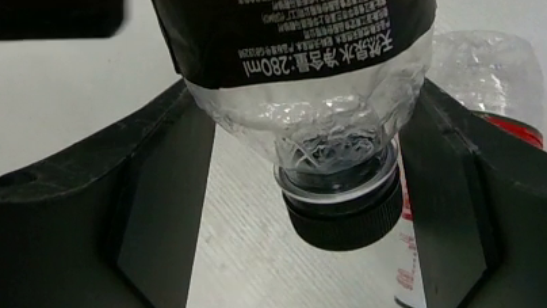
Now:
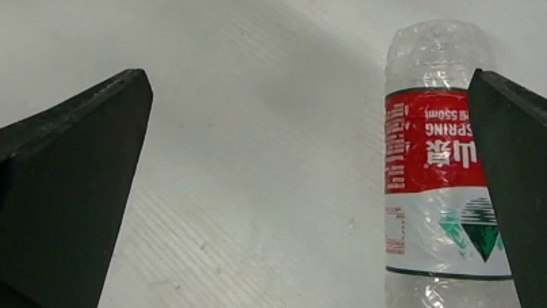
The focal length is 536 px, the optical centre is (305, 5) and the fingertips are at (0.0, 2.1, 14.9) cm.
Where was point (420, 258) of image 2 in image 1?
[421, 296]
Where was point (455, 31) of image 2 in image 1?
[497, 45]
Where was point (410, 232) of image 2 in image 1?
[418, 266]
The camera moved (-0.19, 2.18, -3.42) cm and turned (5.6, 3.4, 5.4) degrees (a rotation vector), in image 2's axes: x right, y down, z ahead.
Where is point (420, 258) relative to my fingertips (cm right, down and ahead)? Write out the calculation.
In image 1: (421, 296)
Lens distortion: small
With the camera's turn undone = (421, 296) rotated by (-5.6, -3.4, -5.4) degrees = (424, 352)
Disparity in y = 352 − 258 = 94 px
Pixels from centre = 352 − 5 = 347 px
Depth = (focal length × move down − pixels from centre × move ahead) ÷ disparity = (536 × 2.18 − 347 × (-3.42)) ÷ 94 = (1168.48 − (-1186.74)) ÷ 94 = 2355.22 ÷ 94 = 25.1 cm
Right of the camera = (x − centre x) × depth ÷ focal length = (420 − 305) × 25.1 ÷ 536 = 5.4 cm
Down from the camera = (y − centre y) × depth ÷ focal length = (258 − 5) × 25.1 ÷ 536 = 11.8 cm
From the fingertips = (right, down, depth) − fingertips = (5.4, 11.8, 25.1) − (0.0, 2.1, 14.9) = (5.4, 9.7, 10.2) cm
Between the fingers? no
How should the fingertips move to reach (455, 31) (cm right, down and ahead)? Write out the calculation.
In image 1: (497, 45)
Lens distortion: small
With the camera's turn undone = (497, 45) rotated by (-5.6, -3.4, -5.4) degrees = (469, 80)
Disparity in y = 80 − 31 = 49 px
Pixels from centre = 80 − 5 = 75 px
Depth = (focal length × move down − pixels from centre × move ahead) ÷ disparity = (536 × 2.18 − 75 × (-3.42)) ÷ 49 = (1168.48 − (-256.5)) ÷ 49 = 1424.98 ÷ 49 = 29.1 cm
Right of the camera = (x − centre x) × depth ÷ focal length = (455 − 305) × 29.1 ÷ 536 = 8.1 cm
Down from the camera = (y − centre y) × depth ÷ focal length = (31 − 5) × 29.1 ÷ 536 = 1.4 cm
From the fingertips = (right, down, depth) − fingertips = (8.1, 1.4, 29.1) − (0.0, 2.1, 14.9) = (8.1, -0.7, 14.2) cm
Between the fingers? no
